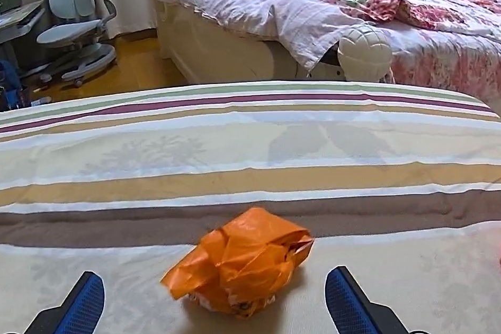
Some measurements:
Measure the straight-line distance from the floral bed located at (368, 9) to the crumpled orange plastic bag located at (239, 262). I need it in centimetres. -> 62.9 cm
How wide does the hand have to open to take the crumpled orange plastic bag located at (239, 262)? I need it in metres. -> 0.036 m
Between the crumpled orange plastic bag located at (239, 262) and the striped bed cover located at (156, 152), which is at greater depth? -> the striped bed cover
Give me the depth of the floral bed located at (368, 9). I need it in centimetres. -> 51.8 cm
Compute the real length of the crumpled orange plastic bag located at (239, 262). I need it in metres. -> 0.052 m
